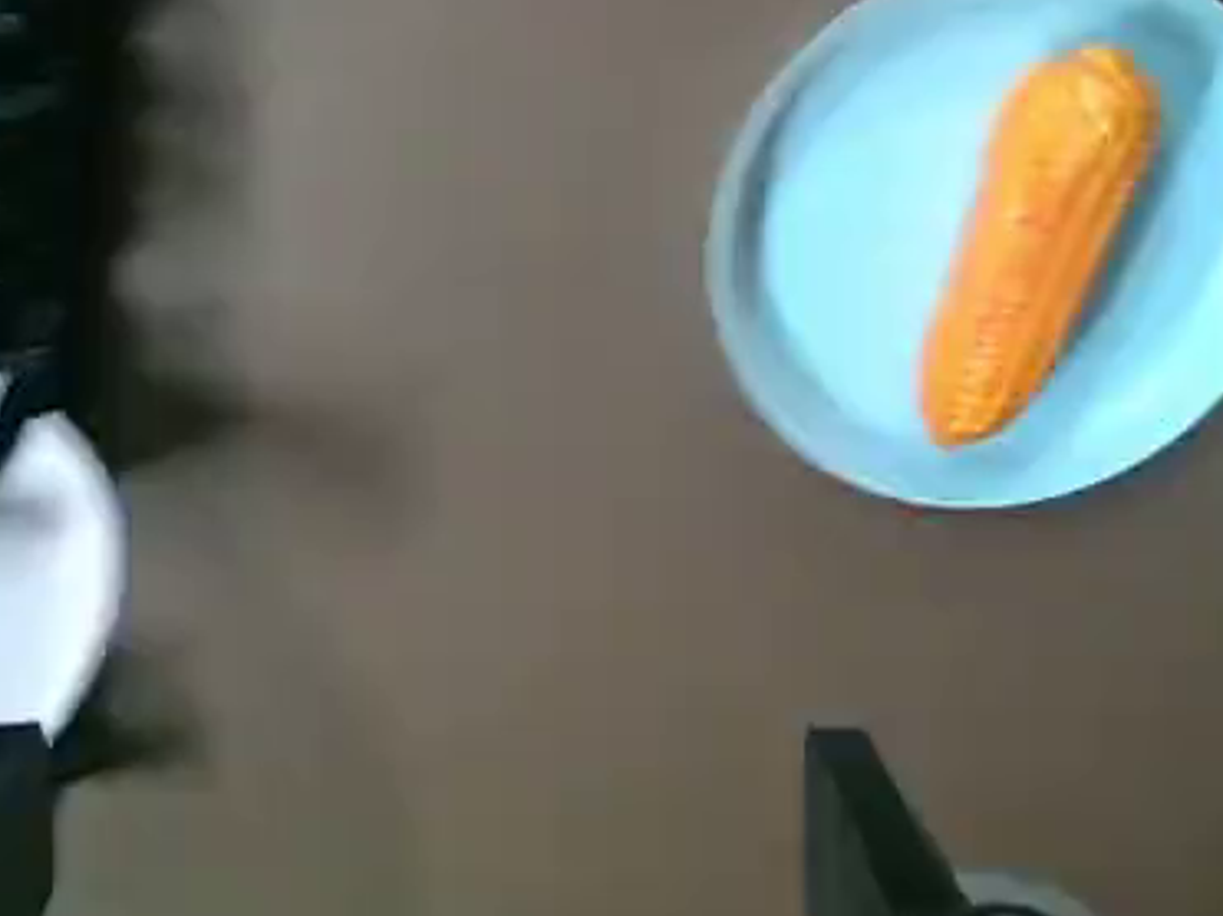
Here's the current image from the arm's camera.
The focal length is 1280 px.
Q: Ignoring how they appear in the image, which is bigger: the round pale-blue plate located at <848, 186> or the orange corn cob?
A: the round pale-blue plate
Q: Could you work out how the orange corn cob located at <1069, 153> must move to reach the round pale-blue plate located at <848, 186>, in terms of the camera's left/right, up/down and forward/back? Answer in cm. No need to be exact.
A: left 5cm, then down 1cm, then forward 5cm
